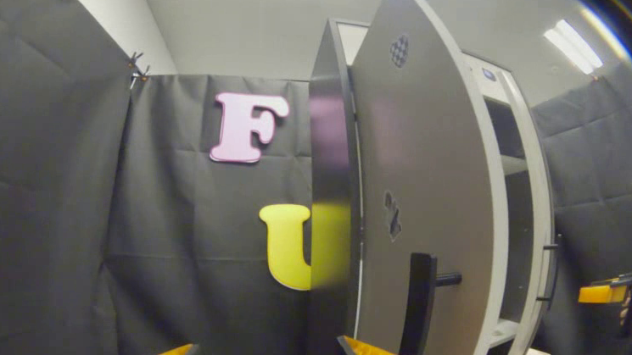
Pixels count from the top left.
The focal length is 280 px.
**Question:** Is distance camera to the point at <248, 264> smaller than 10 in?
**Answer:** No

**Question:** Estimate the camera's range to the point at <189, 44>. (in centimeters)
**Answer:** Around 218.2 cm

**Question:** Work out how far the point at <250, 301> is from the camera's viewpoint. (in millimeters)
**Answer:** Around 772 mm

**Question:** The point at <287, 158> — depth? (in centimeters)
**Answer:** Around 101.4 cm

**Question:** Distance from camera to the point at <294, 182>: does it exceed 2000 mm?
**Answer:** No

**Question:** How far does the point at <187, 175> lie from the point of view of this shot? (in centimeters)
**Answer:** Around 85.6 cm

